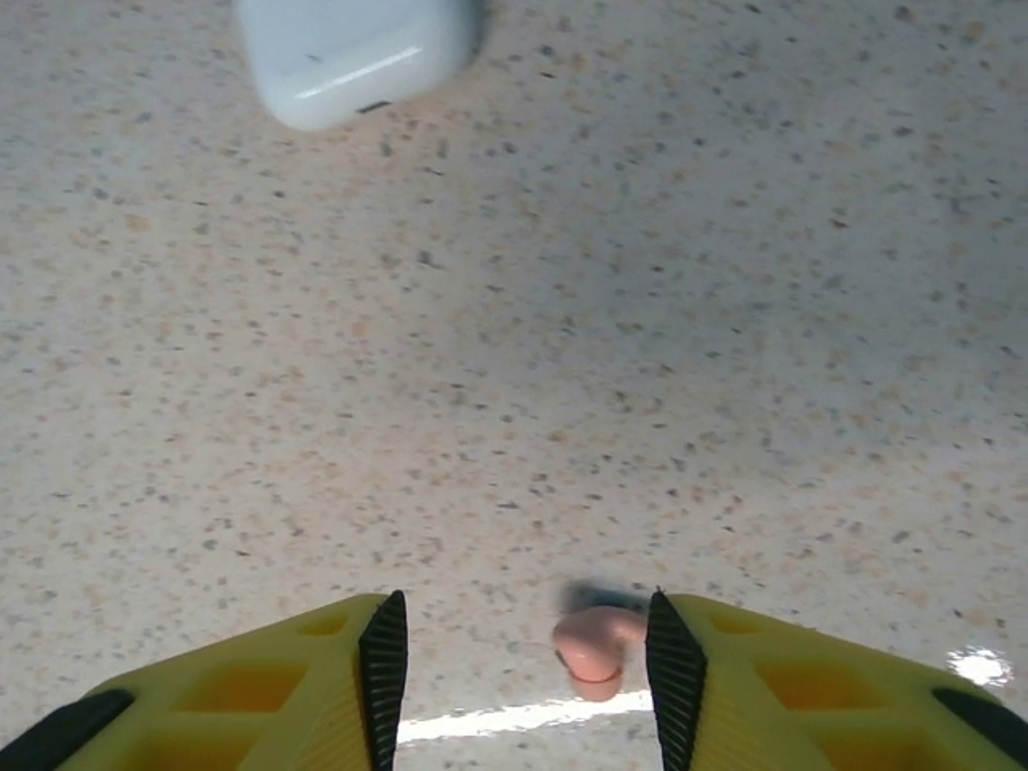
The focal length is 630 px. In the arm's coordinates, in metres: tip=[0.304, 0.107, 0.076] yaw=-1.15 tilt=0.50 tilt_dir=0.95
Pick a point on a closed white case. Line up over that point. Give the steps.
Closed white case: at (355, 57)
Where the gripper would land: (595, 520)
Error right in the picture ≈ -0.051 m
Error up in the picture ≈ 0.111 m
Picture right, in the arm's axes = (cos(yaw), sin(yaw)) = (cos(-1.15), sin(-1.15)) = (0.408, -0.913)
Picture up, in the arm's axes = (-sin(yaw), cos(yaw)) = (0.913, 0.408)
Move = error right * picture right + error up * picture up = -0.051 * (0.408, -0.913) + 0.111 * (0.913, 0.408) = (0.081, 0.092) m
Target = tip + move = (0.304, 0.107) + (0.081, 0.092) = (0.385, 0.199) m
Distance to move = sqrt(0.081^2 + 0.092^2) = 0.123 m
Already lined up (within 0.02 m)? 0.123 >= 0.02, so no
